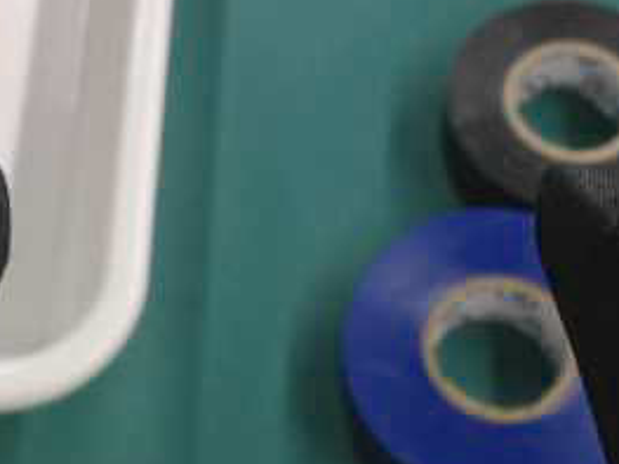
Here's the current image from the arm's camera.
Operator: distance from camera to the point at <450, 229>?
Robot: 37.1 centimetres
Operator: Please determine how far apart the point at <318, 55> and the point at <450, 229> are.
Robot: 7.5 centimetres
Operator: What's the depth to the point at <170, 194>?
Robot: 39.6 centimetres
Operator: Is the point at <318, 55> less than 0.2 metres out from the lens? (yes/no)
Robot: no
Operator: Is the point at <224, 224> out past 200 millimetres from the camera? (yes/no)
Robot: yes
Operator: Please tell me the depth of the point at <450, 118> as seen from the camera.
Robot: 38.8 centimetres
